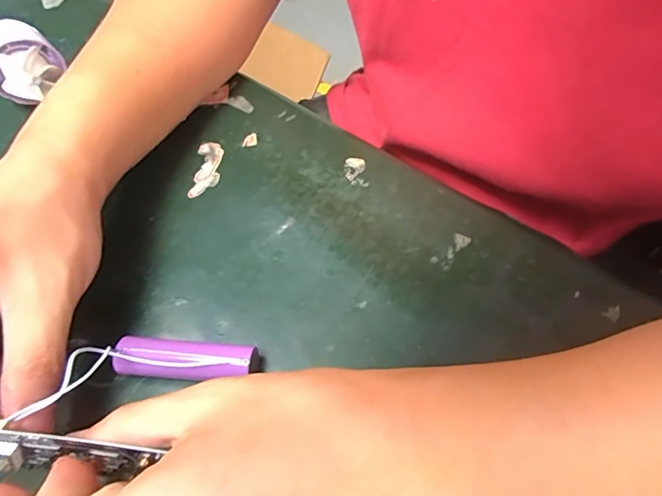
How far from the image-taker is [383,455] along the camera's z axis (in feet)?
0.503

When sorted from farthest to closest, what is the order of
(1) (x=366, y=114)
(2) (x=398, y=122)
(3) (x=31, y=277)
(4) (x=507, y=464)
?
(1) (x=366, y=114) → (2) (x=398, y=122) → (3) (x=31, y=277) → (4) (x=507, y=464)

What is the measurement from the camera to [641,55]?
0.633 ft

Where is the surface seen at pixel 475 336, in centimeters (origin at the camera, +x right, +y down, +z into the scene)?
(7.6, 4.6, 22.9)

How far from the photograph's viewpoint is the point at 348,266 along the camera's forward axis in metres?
0.256

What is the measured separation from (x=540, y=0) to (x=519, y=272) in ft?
0.469

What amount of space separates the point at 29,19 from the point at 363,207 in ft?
1.075

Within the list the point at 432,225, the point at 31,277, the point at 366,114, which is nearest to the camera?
the point at 31,277

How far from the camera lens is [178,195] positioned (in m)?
0.289

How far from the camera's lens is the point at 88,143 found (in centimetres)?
23.2

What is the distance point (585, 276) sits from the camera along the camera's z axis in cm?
24.5

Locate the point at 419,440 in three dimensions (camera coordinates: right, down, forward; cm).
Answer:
(3.1, 6.8, 15.4)

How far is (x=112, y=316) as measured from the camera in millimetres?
251

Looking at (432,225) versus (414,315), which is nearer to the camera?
(414,315)

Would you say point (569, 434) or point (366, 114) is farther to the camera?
point (366, 114)

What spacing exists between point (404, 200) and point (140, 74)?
6.65 inches

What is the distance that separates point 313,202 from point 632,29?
0.186 metres

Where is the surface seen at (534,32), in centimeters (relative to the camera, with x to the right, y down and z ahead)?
(10.8, -11.4, 22.6)

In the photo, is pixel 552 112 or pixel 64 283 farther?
pixel 552 112

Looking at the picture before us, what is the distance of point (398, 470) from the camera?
0.154m

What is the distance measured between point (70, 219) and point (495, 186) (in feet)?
0.847

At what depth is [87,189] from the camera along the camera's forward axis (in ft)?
0.738

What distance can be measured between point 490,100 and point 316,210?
5.02 inches
